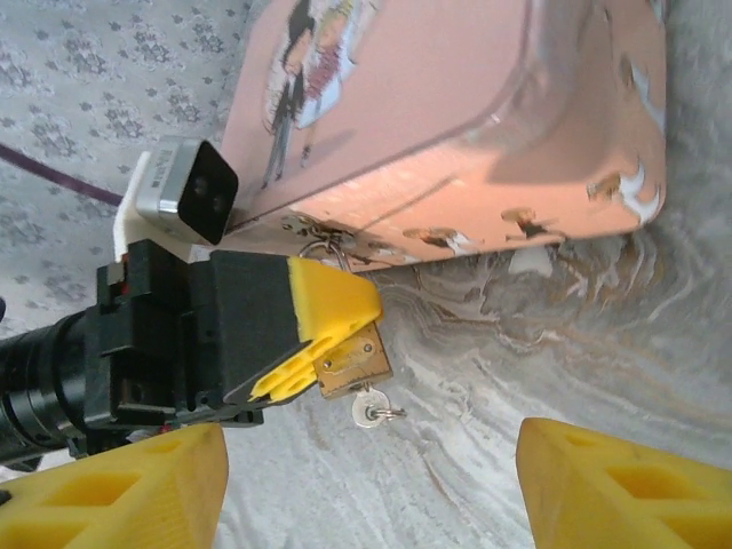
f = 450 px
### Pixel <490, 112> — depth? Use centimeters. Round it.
12 centimeters

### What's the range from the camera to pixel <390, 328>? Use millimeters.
257 millimeters

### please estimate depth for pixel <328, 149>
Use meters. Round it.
0.18 meters

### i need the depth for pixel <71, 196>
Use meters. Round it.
0.57 meters

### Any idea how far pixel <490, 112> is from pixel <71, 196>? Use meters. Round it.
0.61 meters

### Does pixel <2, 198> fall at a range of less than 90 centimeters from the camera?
yes

